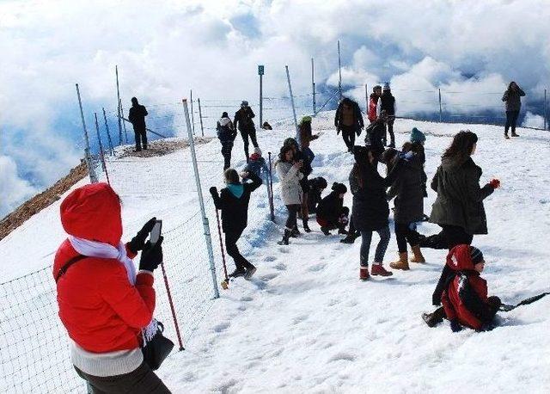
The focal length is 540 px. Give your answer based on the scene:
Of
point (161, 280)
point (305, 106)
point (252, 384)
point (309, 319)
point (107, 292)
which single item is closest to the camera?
point (107, 292)

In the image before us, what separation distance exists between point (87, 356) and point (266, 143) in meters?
14.9

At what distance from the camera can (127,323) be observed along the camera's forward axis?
2910mm

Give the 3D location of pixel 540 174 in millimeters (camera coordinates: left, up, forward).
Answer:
(-5919, 508, 12062)

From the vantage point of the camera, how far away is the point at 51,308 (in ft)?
28.0

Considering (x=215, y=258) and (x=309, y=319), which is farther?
(x=215, y=258)

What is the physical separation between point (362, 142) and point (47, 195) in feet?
35.9

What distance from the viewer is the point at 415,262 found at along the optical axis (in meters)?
7.20

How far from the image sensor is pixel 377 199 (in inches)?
261

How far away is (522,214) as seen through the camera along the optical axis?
358 inches

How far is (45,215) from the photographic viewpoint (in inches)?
603

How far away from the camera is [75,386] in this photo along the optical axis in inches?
235

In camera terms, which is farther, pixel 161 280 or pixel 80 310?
pixel 161 280

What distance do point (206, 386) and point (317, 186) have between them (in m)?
6.32

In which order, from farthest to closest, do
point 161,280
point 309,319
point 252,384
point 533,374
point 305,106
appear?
point 305,106, point 161,280, point 309,319, point 252,384, point 533,374

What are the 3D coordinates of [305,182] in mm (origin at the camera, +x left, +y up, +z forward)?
(-596, 277, 10555)

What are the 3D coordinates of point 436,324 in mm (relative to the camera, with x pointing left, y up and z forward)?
(-1498, -1180, 4996)

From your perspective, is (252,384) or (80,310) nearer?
(80,310)

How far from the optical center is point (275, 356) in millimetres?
5531

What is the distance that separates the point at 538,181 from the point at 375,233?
4.62 m

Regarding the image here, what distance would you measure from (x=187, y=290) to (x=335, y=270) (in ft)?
7.20

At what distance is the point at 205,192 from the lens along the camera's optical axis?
14.1 metres

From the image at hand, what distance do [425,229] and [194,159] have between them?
4.31 m
